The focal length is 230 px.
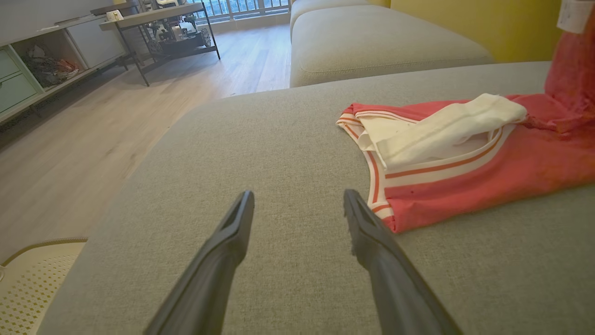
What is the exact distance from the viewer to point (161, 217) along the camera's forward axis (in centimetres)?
22.8

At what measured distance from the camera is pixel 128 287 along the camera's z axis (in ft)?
0.59

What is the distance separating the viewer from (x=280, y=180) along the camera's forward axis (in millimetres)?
236

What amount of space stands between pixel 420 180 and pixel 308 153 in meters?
0.12

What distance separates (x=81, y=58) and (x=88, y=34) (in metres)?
0.24

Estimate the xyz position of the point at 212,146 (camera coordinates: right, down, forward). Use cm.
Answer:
(-11.6, -4.2, 30.8)

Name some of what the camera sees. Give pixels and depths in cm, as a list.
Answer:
- yellow wall [488, 23]: 63.2 cm

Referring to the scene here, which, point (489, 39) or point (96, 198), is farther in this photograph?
point (96, 198)

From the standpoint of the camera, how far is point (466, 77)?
1.178 ft

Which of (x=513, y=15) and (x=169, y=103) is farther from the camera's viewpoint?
(x=169, y=103)

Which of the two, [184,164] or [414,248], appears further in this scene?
[184,164]

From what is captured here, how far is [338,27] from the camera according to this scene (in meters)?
0.86

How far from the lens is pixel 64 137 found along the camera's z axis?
1.26 metres

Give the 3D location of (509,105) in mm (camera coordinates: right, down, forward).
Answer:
(185, -63, 190)

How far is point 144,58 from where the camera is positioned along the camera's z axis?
7.600 ft

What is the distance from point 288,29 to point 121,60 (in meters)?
1.92

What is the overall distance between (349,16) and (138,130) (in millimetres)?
1223

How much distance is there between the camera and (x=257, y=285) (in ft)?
0.55
